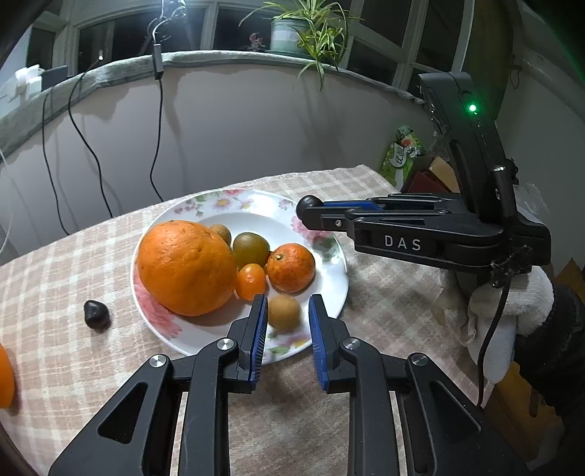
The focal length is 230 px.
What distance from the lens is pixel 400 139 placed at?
675 millimetres

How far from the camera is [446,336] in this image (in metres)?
0.175

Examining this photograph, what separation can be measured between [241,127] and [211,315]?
39.7 centimetres

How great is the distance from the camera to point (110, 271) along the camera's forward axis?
17.1cm

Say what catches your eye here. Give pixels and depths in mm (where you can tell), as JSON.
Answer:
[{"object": "brown fruit", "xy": [283, 313]}, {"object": "kiwi", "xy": [252, 249], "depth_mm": 180}, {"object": "big orange", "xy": [186, 267], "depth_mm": 117}, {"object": "plate", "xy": [329, 234]}, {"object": "tiny orange", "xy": [251, 281], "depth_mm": 166}, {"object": "tangerine", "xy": [291, 267], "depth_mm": 169}]

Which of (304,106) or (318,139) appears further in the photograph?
(318,139)

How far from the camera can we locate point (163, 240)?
0.119m

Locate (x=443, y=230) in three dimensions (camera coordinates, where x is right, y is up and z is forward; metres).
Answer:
(0.070, 0.006, 0.085)

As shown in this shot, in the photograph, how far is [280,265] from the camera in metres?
0.171

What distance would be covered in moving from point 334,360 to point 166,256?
0.101 meters

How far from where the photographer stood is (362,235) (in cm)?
12.4

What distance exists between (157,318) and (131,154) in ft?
1.177

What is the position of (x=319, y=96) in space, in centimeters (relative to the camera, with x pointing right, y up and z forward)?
(7.6, 35.2, 45.5)

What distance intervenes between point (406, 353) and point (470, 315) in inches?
2.77

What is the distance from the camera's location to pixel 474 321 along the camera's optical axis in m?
0.113

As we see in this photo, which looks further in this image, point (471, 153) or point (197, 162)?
point (197, 162)

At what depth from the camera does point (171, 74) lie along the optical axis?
0.869 ft

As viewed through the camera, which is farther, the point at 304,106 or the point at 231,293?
the point at 304,106
